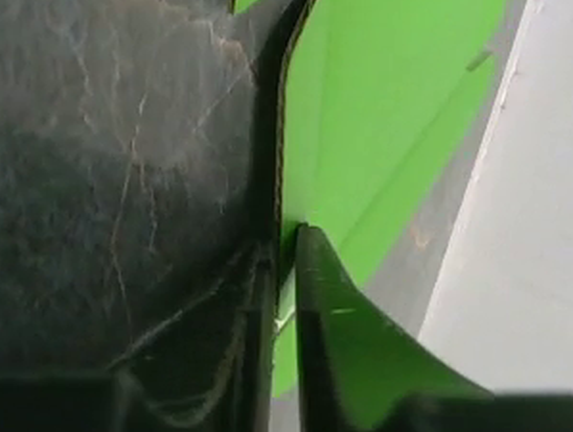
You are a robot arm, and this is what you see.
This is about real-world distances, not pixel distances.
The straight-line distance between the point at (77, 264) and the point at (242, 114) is 4 centimeters.
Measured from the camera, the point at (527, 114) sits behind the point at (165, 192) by 29 centimeters.
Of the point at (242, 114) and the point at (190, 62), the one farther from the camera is the point at (242, 114).
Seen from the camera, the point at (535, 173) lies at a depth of 42 centimeters.
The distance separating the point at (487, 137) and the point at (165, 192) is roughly 33 centimeters.
